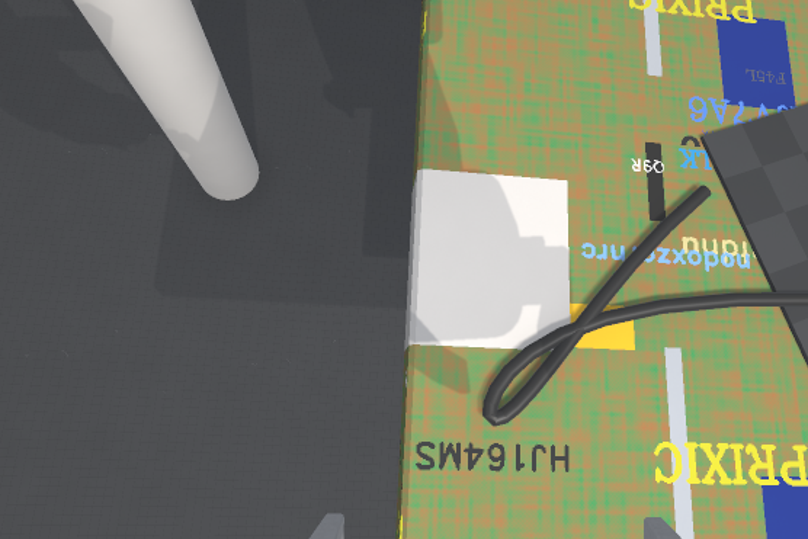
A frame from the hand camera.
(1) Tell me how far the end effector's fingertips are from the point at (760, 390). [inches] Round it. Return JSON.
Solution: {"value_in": 5}
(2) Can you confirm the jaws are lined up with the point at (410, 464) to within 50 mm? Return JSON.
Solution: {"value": true}
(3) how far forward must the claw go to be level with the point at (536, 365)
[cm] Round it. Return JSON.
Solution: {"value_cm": 8}
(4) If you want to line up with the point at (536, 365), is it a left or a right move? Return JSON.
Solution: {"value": "right"}
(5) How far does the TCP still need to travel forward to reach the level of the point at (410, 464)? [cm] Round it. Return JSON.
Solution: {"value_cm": 7}
